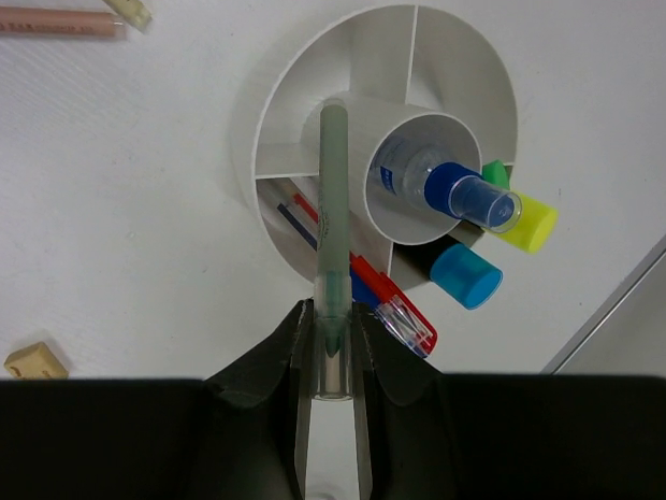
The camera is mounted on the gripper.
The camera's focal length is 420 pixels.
point (583, 84) depth estimate (m)	0.350
d(point (107, 298), point (517, 136)) (m)	0.271
lens-to-point (306, 184) distance (m)	0.250
measured depth of point (355, 80) (m)	0.235
proximity winner point (517, 136) vs point (107, 298)	point (517, 136)
